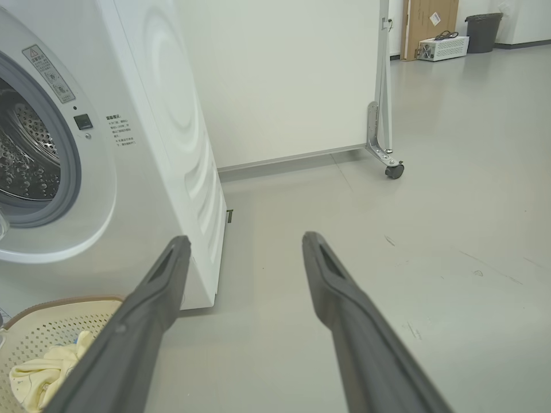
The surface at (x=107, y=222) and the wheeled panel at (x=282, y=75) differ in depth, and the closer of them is the surface at (x=107, y=222).
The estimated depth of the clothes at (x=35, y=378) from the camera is 0.44 m.
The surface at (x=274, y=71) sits 0.96 m from the camera.
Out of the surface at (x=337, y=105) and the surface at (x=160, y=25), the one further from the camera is the surface at (x=337, y=105).
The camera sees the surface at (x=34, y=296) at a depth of 0.58 m.
